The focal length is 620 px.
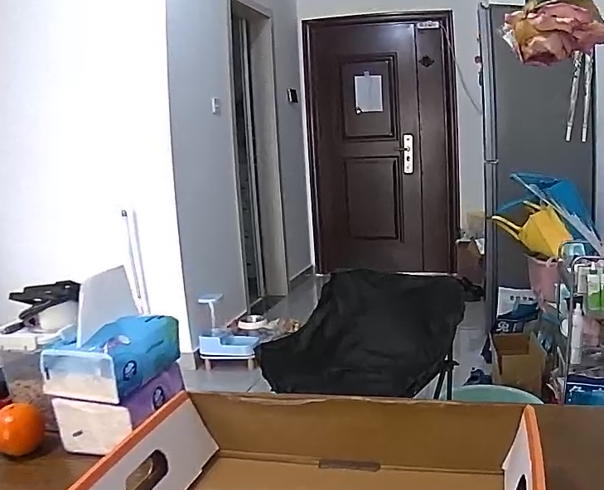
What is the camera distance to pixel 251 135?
4.13m

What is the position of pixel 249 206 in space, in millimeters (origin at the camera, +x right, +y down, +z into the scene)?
(-338, -255, 4014)

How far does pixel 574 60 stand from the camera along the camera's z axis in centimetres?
277.5

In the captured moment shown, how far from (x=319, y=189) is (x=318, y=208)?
157 millimetres

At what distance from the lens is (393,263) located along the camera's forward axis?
4.95m

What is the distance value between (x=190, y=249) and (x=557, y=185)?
5.872ft

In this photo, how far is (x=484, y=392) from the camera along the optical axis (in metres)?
2.11

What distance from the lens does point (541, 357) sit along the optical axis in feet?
7.16

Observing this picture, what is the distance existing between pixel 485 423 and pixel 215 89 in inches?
125.83

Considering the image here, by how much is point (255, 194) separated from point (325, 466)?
3667mm

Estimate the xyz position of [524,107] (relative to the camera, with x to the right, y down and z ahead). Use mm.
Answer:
(1078, -730, 2902)

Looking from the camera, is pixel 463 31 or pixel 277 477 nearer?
pixel 277 477

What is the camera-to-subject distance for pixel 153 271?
3044 millimetres

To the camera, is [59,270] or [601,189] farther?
[59,270]

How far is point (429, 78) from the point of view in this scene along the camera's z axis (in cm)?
464.7

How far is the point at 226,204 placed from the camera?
11.828 ft

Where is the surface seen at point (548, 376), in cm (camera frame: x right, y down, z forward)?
(93.7, 47.5, 218.3)

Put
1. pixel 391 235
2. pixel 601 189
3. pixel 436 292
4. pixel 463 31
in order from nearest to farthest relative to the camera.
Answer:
1. pixel 436 292
2. pixel 601 189
3. pixel 463 31
4. pixel 391 235

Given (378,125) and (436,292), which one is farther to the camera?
(378,125)

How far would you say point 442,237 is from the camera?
4.80 metres

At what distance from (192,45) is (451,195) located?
2435 mm

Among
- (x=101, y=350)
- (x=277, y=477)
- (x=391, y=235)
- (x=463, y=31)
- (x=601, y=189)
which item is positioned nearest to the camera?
(x=277, y=477)

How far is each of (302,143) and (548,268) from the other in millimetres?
2741
